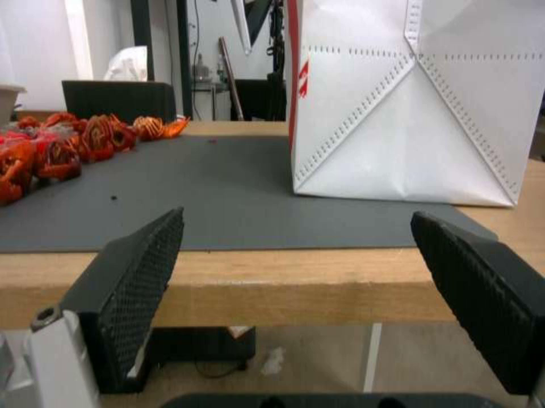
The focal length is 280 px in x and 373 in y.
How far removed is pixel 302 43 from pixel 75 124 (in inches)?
15.54

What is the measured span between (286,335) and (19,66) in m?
1.17

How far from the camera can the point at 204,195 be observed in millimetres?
261

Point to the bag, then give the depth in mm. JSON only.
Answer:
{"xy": [409, 113], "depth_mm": 231}

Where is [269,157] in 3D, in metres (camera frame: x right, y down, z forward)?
(-0.006, -0.051, 0.395)

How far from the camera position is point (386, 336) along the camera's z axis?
1.28 meters

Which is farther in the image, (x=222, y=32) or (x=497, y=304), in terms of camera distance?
(x=222, y=32)

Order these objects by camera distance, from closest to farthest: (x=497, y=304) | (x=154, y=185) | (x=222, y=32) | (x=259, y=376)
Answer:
(x=497, y=304)
(x=154, y=185)
(x=259, y=376)
(x=222, y=32)

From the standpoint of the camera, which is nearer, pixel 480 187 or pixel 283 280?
pixel 283 280

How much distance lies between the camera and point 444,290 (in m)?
0.10

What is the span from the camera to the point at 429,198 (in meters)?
0.24

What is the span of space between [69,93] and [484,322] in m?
0.82

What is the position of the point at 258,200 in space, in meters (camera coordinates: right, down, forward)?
(-0.013, -0.003, 0.246)

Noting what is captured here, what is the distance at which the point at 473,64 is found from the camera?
0.22 metres

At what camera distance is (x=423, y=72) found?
224mm

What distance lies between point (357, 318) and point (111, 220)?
187mm

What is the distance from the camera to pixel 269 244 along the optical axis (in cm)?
18.1

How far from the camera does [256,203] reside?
0.799 ft
